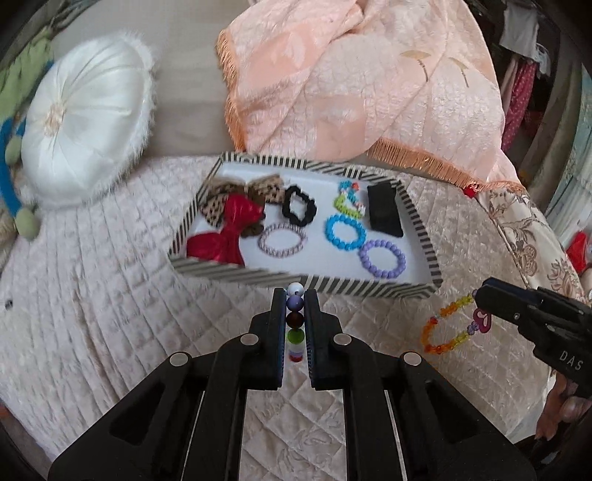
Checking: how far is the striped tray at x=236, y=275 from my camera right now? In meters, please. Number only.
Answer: 0.234
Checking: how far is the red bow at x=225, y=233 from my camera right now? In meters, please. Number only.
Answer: 0.256
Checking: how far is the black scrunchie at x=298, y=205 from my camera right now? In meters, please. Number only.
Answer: 0.345
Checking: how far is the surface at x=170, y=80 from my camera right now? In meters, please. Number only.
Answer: 0.334
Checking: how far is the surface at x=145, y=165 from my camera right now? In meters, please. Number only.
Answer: 0.400
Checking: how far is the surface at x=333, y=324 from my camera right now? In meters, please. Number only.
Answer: 0.091
